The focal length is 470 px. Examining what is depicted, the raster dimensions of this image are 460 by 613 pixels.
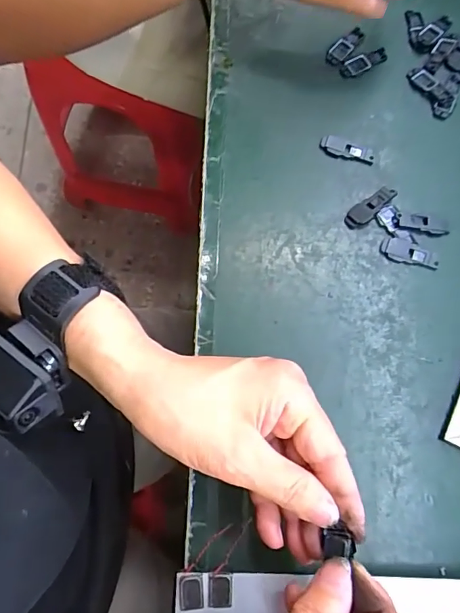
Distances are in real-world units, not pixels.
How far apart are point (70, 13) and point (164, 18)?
0.222 m

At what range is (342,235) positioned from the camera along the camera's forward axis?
33.5cm

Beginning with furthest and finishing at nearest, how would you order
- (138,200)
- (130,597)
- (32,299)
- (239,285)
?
(138,200), (130,597), (239,285), (32,299)

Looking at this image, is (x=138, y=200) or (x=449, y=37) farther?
(x=138, y=200)

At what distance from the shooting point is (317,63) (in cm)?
37.5

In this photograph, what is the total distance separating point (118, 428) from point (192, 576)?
0.156 meters

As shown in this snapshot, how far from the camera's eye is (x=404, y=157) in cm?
35.1

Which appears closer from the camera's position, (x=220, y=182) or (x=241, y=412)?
(x=241, y=412)

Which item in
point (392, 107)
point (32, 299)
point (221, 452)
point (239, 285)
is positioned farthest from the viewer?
point (392, 107)

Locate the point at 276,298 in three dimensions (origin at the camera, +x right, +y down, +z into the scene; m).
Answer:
(0.032, -0.005, 0.323)

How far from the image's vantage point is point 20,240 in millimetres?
269

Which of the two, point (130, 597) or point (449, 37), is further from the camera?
point (130, 597)

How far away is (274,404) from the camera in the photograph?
0.747ft

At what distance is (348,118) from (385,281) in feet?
0.425

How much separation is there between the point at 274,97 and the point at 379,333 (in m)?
0.199

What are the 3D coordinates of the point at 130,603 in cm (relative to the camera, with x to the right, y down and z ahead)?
(-8.7, 26.2, 41.3)

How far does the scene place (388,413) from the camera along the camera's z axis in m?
0.305

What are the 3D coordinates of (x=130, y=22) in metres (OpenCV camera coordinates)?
(-0.080, -0.230, 0.381)

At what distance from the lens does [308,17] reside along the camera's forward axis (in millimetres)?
375

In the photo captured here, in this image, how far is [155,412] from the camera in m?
0.223

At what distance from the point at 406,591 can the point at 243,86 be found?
0.360 meters

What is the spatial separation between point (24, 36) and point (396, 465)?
44.4 centimetres

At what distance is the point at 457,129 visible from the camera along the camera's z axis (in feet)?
1.177
